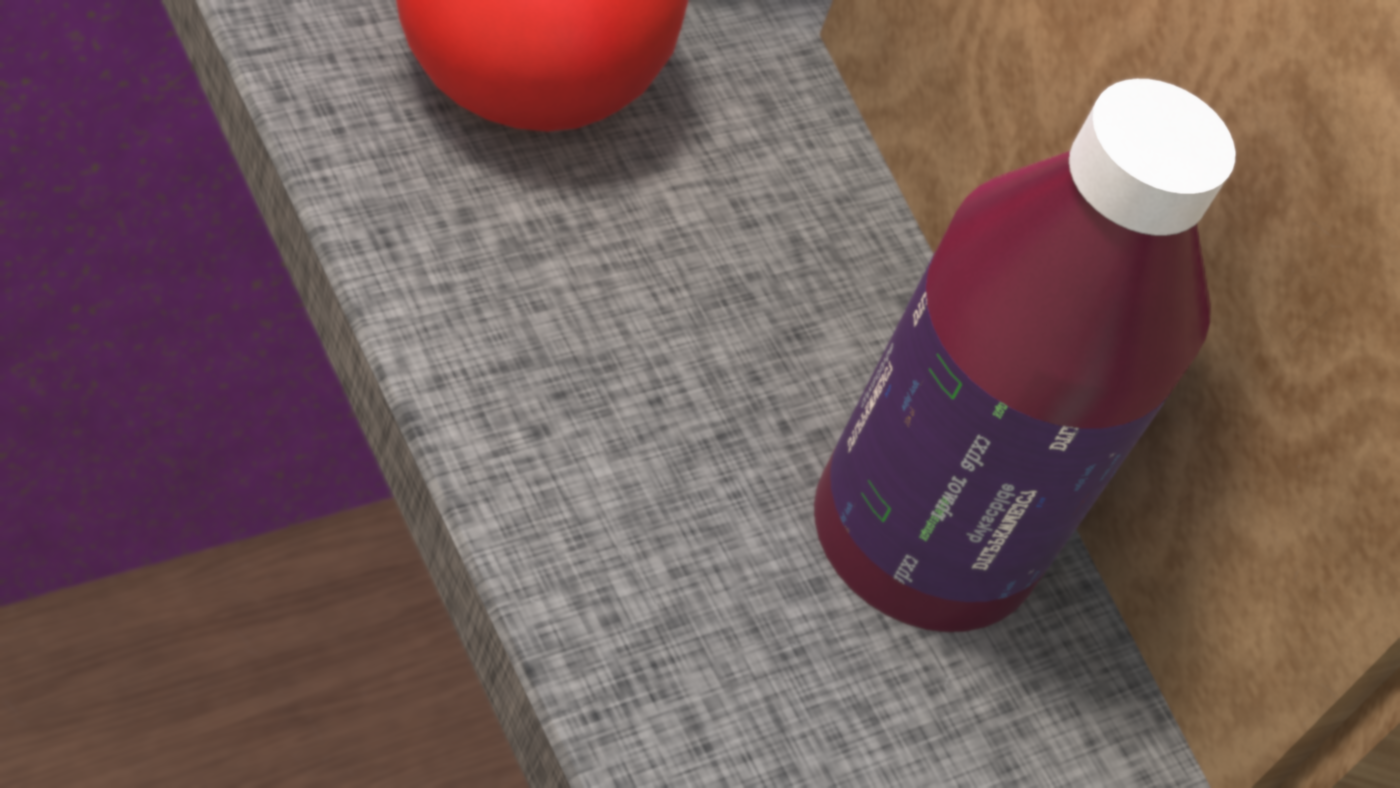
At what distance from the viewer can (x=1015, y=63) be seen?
0.564m

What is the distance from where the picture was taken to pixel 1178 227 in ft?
1.470

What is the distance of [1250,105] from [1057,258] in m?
0.063

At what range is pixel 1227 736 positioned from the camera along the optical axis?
528 millimetres

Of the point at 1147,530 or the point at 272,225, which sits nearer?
the point at 1147,530

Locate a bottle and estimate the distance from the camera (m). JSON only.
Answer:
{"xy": [1027, 364], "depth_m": 0.464}

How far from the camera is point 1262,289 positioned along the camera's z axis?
0.489 meters

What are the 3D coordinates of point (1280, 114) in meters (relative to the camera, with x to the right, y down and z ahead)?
(0.123, -0.059, 0.474)

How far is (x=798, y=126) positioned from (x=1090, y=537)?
14.8cm

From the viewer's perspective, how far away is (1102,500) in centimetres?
56.1

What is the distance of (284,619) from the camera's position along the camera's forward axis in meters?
1.553

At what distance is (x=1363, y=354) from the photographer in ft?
1.517

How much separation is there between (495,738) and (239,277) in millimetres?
395

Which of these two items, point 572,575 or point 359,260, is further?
point 359,260

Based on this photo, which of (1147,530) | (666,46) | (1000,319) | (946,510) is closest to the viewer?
(1000,319)

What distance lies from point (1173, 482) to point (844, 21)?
18.3cm

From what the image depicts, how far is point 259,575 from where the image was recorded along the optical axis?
1569mm

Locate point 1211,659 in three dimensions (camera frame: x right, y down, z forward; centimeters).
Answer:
(12.1, 6.3, 52.9)
